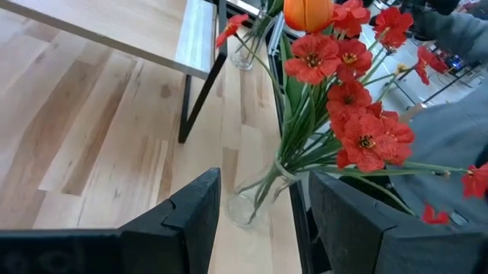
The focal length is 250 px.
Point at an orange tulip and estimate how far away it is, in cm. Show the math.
Location: (307, 12)
Edge pixels: (284, 16), (331, 16)
Size in the image = 331 - 284 = 47 px
Real size ≈ 3.3 cm
Depth = focal length × real size / size in the image = 250 × 3.3 / 47 = 17.6 cm
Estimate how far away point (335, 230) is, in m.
0.081
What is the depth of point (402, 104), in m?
3.347
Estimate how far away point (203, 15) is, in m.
0.384
